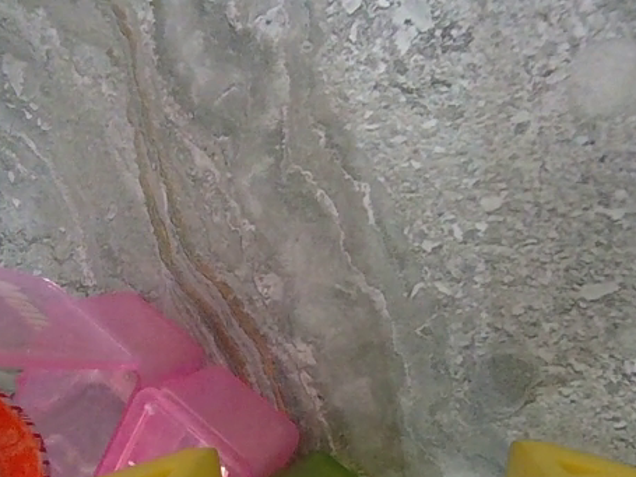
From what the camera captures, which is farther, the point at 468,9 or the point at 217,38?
the point at 217,38

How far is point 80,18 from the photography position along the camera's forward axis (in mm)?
134

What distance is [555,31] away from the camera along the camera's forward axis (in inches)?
3.48

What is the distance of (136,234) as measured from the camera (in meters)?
0.131

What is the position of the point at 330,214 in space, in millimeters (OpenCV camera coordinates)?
(3, -5, 109)

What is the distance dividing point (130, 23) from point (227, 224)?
0.168ft

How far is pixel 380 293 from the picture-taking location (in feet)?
0.344

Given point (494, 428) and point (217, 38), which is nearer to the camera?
point (494, 428)

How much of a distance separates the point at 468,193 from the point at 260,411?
6.1cm

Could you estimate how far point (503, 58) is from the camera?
0.302 feet

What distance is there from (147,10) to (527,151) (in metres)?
0.088

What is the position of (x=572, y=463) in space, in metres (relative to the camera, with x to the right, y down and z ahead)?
(0.038, 0.034, 0.077)

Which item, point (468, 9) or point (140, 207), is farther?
point (140, 207)

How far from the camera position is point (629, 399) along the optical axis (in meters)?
0.086

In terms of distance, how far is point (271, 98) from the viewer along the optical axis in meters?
0.113

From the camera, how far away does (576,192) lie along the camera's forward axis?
8.8cm

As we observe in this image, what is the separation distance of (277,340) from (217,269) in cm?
2.1

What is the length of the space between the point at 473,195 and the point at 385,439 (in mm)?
51

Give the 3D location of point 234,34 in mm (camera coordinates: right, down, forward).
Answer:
(-17, -42, 116)

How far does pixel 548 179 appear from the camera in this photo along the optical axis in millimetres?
90
